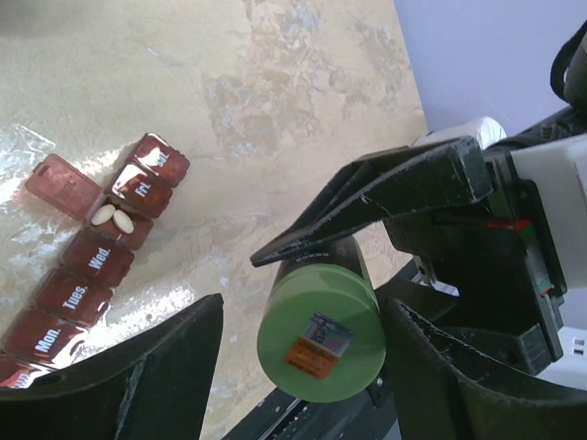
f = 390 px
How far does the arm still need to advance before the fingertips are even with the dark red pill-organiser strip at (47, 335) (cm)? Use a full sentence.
Ignoring sideways offset, the dark red pill-organiser strip at (47, 335) is ahead of the fingertips along the gripper's axis by 3.2 centimetres.
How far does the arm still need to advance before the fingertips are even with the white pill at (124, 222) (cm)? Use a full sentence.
Ignoring sideways offset, the white pill at (124, 222) is ahead of the fingertips along the gripper's axis by 11.8 centimetres.
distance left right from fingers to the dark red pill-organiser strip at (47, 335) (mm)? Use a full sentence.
In the left-right direction, the dark red pill-organiser strip at (47, 335) is displaced from the claw by 160 millimetres to the left.
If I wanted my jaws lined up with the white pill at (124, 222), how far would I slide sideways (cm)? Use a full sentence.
Relative to the jaws, the side-to-side position of the white pill at (124, 222) is 13.7 centimetres to the left.
